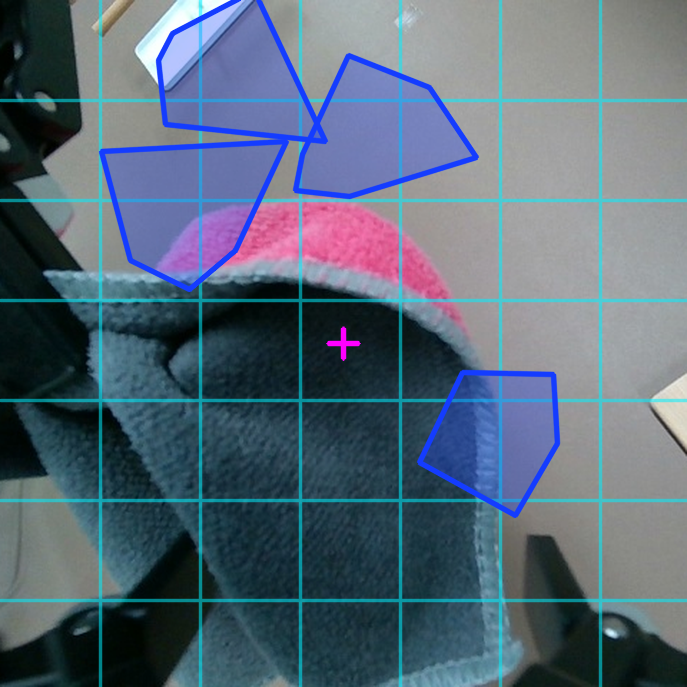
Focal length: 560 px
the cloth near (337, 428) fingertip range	2in
